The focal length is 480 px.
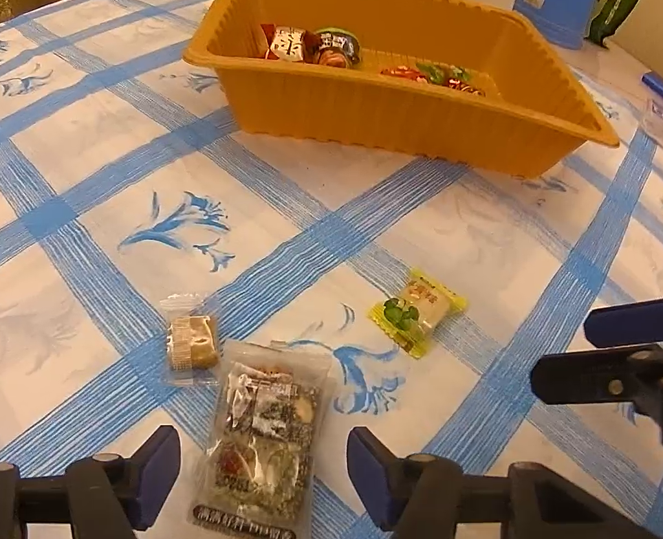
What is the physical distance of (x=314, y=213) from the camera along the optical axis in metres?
0.266

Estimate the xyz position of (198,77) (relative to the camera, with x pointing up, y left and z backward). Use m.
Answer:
(0.154, 0.099, -0.350)

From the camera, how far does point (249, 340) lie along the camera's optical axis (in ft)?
0.689

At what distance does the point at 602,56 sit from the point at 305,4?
495 mm

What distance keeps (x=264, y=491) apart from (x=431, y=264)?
152 mm

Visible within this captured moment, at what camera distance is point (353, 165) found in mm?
301

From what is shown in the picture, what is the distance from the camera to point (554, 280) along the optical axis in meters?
0.268

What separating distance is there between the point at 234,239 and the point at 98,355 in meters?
0.092

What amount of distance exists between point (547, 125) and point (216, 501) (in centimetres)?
26.2

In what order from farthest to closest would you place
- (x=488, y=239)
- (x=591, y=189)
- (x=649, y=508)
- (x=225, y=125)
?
1. (x=591, y=189)
2. (x=225, y=125)
3. (x=488, y=239)
4. (x=649, y=508)

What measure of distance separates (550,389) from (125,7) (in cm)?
53.5

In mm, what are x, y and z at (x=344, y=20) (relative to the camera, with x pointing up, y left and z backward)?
(227, -18, -399)

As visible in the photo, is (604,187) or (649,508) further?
(604,187)

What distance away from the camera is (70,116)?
300mm

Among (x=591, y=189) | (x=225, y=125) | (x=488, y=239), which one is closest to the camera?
(x=488, y=239)

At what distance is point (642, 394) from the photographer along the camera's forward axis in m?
0.126

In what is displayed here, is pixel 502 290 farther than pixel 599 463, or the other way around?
pixel 502 290

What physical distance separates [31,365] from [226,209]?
0.132 meters

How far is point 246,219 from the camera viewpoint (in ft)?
0.841

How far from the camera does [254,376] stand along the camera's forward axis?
177 millimetres

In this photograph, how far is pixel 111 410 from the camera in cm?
17.8

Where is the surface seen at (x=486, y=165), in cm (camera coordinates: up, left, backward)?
(7.3, -10.9, -32.1)
